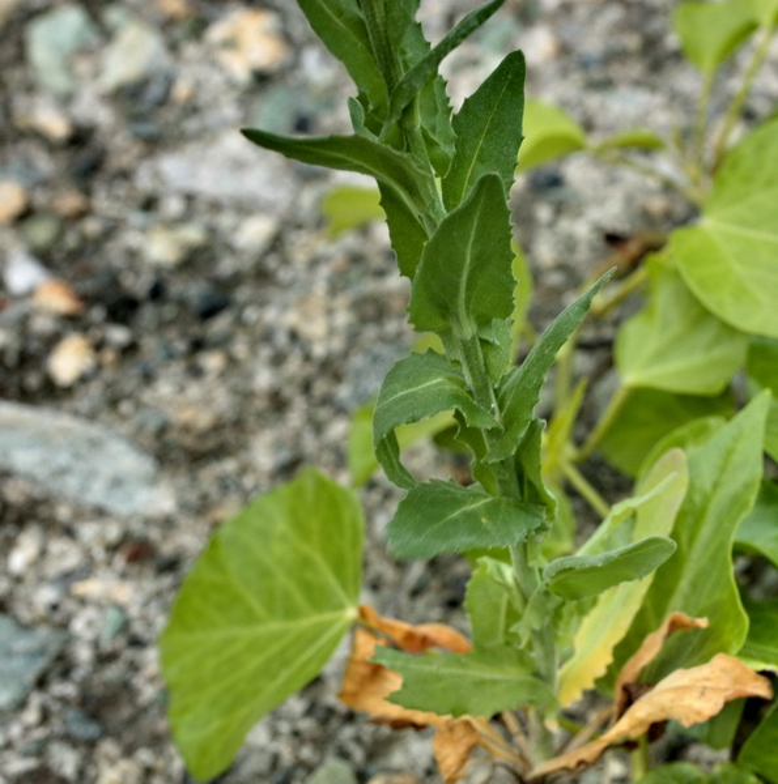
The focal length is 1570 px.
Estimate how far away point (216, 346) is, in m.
0.29
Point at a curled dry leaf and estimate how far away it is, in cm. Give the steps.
Position in the image: (650, 655)
Edge pixels: (613, 701), (685, 614)
Apparent span = sqrt((685 - 613)^2 + (701 - 614)^2) = 113 px
True span ≈ 1.4 cm
Distance from the camera = focal length * true span / apparent span = 1570 * 1.4 / 113 = 19.5 cm
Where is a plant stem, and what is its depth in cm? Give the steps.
Position in the image: (603, 424)
Edge pixels: (578, 461), (626, 387)
Apparent span = sqrt((626 - 578)^2 + (461 - 387)^2) = 88 px
True span ≈ 1.4 cm
Distance from the camera = focal length * true span / apparent span = 1570 * 1.4 / 88 = 25.0 cm
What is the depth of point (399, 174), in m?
0.15
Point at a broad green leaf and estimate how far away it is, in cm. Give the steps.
Position in the image: (259, 614)
Edge pixels: (183, 755), (332, 481)
Apparent span = sqrt((332 - 183)^2 + (755 - 481)^2) = 312 px
True span ≈ 4.4 cm
Distance from the camera = focal length * true span / apparent span = 1570 * 4.4 / 312 = 22.1 cm
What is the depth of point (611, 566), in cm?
17.1
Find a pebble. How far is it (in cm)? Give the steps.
Position in the image: (249, 43)
Edge pixels: (205, 34), (289, 52)
Apparent span = sqrt((289 - 205)^2 + (52 - 34)^2) = 86 px
True span ≈ 1.9 cm
Distance from the camera = focal length * true span / apparent span = 1570 * 1.9 / 86 = 34.7 cm
